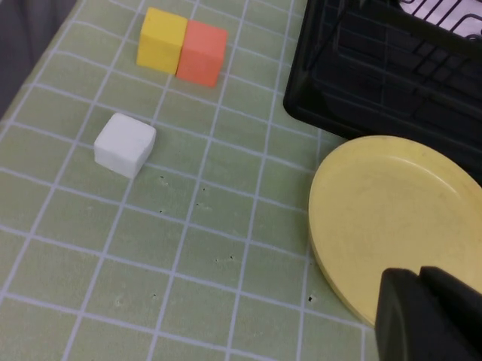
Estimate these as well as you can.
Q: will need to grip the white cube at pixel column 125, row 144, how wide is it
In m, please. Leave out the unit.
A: 0.039
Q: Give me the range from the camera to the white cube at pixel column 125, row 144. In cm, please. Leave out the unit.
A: 33.5
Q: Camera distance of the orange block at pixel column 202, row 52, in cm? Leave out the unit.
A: 39.3
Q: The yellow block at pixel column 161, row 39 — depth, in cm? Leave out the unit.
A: 38.7
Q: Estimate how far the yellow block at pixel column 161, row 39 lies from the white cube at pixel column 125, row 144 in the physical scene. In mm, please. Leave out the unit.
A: 109
